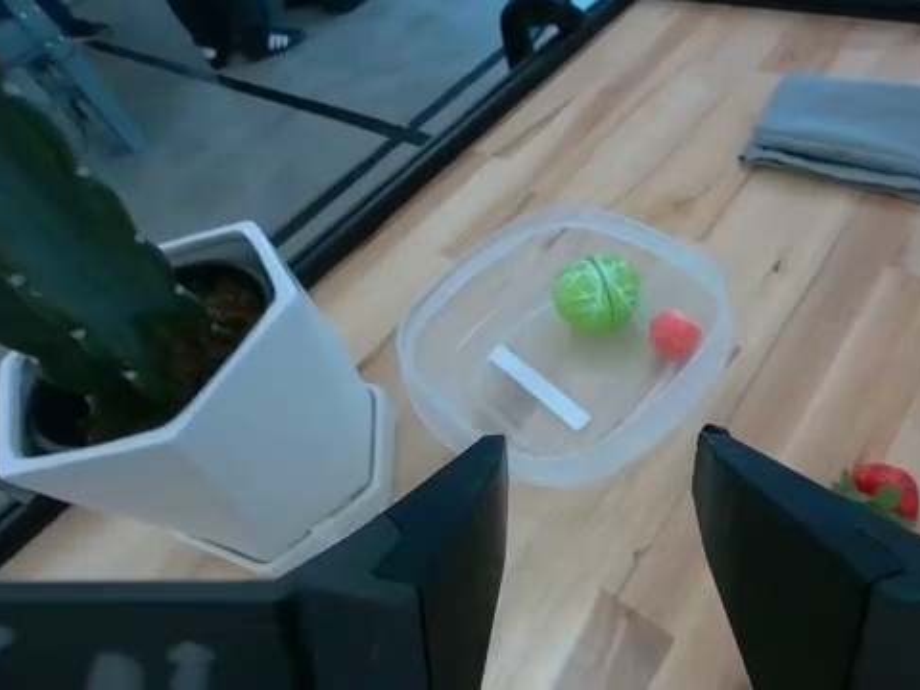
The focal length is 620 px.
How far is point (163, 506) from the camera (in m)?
0.268
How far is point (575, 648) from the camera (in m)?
0.286
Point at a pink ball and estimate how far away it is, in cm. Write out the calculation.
Pixel: (675, 334)
Opposite edges: (659, 353), (687, 316)
Apparent size = √((687 − 659)² + (353 − 316)²) = 46 px
Physical size ≈ 2.6 cm
Depth = focal length × physical size / apparent size = 620 × 2.6 / 46 = 35.0 cm
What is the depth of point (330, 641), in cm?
4.0
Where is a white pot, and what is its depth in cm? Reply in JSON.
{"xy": [257, 476], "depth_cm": 27.4}
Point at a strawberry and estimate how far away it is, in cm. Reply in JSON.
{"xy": [874, 485], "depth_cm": 27.6}
